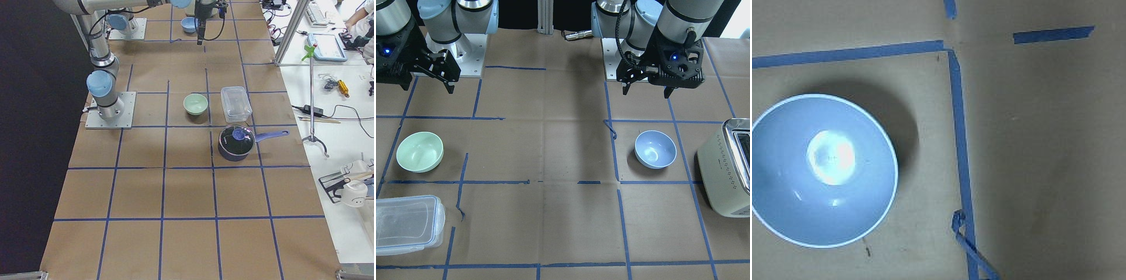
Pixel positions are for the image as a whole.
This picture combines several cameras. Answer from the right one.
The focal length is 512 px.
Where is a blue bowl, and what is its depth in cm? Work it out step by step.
Position in the image: (831, 155)
Endpoints: (818, 94), (818, 247)
Size in pixels = 247 - 94 = 153 px
Actual size ≈ 13.8 cm
Depth = focal length · actual size / size in pixels = 512 · 13.8 / 153 = 46.2 cm
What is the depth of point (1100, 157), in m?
0.491
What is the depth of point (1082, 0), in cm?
46.4
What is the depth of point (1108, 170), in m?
0.493
